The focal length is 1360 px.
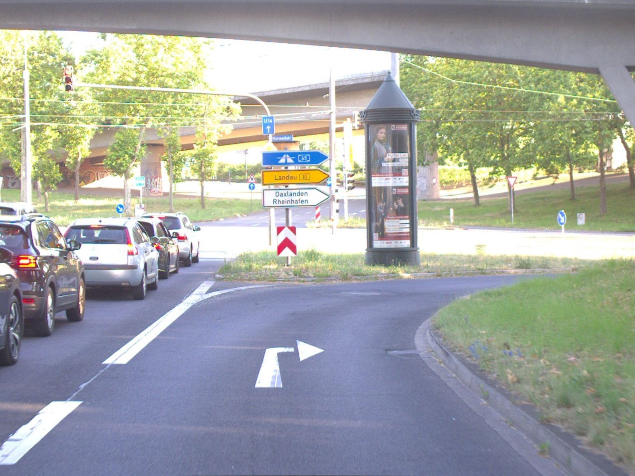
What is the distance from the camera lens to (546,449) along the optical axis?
860cm

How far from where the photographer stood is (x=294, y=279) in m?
30.6

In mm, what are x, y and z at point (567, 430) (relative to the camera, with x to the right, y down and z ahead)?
(1572, 1202, 8600)

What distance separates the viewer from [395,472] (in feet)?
26.3

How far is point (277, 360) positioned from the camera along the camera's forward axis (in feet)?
45.9

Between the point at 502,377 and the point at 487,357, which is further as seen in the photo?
the point at 487,357

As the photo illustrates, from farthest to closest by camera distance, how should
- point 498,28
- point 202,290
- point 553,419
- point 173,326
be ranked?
1. point 498,28
2. point 202,290
3. point 173,326
4. point 553,419

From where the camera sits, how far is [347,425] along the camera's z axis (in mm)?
9668

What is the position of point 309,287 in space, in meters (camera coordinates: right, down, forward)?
(-0.16, 1.02, 28.33)

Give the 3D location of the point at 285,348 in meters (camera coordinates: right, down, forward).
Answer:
(-0.36, 1.24, 15.43)

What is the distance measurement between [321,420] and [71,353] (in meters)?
5.37

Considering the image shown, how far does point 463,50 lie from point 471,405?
1902 cm

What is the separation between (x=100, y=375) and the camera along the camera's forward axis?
12423 mm

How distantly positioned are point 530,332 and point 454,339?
1015 millimetres

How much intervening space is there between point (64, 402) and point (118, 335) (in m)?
6.23

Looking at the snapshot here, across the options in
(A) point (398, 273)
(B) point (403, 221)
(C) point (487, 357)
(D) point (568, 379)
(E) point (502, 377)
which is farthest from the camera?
(B) point (403, 221)

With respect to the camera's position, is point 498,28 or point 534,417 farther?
point 498,28

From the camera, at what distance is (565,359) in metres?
12.2

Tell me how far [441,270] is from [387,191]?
10.1 ft

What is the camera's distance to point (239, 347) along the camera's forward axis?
15.4 metres

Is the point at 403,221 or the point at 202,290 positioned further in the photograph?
the point at 403,221

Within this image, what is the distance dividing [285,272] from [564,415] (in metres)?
22.1

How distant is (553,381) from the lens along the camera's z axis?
10.4 metres
